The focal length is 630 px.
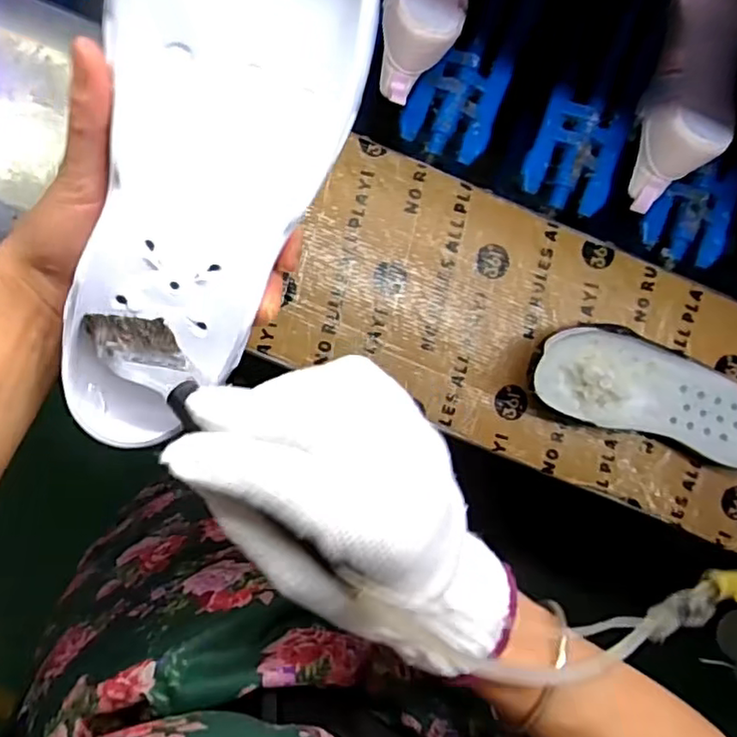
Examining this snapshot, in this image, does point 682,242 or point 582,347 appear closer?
point 582,347

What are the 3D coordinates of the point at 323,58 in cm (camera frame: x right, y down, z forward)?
(-1.7, -11.9, 23.7)

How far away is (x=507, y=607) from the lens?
0.283 m

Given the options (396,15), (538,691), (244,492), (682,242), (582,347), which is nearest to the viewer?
(244,492)

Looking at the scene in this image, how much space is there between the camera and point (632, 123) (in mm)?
652

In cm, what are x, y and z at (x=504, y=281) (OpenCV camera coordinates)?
(13.2, -8.6, 62.2)

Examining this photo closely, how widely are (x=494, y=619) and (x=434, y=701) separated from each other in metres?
0.071

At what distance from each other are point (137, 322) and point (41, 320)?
0.049 metres

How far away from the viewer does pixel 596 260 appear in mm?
628

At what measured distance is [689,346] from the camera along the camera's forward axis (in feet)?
2.089

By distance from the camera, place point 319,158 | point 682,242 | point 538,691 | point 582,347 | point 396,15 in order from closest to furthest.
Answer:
1. point 319,158
2. point 538,691
3. point 396,15
4. point 582,347
5. point 682,242

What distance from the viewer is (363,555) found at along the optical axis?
214mm

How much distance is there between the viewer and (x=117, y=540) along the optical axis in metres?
0.518

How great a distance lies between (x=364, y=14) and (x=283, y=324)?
0.393 m

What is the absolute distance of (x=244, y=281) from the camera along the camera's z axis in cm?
27.4

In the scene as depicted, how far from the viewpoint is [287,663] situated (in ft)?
0.996

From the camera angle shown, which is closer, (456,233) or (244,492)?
(244,492)

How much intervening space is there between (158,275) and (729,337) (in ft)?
1.879

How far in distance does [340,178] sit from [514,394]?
0.269 m

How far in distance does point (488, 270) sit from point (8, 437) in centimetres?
45.7

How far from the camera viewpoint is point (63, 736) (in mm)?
301

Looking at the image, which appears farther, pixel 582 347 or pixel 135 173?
pixel 582 347

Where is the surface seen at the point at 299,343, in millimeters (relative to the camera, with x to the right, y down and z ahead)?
(-67, -24, 598)
